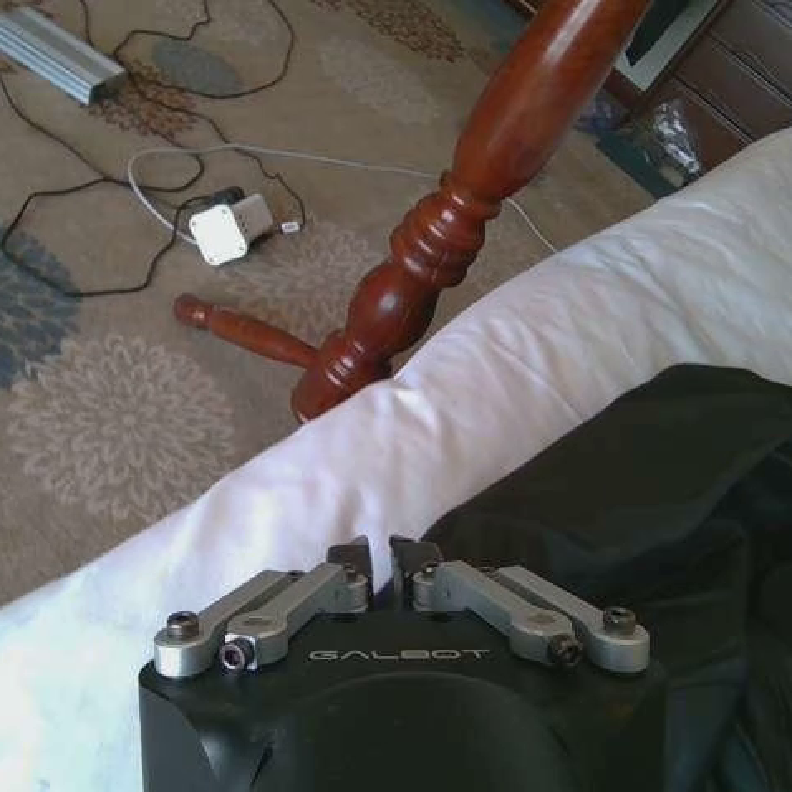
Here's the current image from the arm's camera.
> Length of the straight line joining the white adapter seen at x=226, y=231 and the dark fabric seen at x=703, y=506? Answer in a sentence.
Going straight from the white adapter seen at x=226, y=231 to the dark fabric seen at x=703, y=506 covers 107.1 centimeters.
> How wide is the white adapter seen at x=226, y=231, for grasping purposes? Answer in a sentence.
The white adapter seen at x=226, y=231 is approximately 10.2 centimeters in width.
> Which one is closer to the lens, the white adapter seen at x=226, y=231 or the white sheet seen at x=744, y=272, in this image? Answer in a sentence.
The nearer to the camera, of the white adapter seen at x=226, y=231 and the white sheet seen at x=744, y=272, is the white sheet.
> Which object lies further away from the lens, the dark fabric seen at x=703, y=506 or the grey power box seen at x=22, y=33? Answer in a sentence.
From the camera's viewpoint, the farther of the dark fabric seen at x=703, y=506 and the grey power box seen at x=22, y=33 is the grey power box.
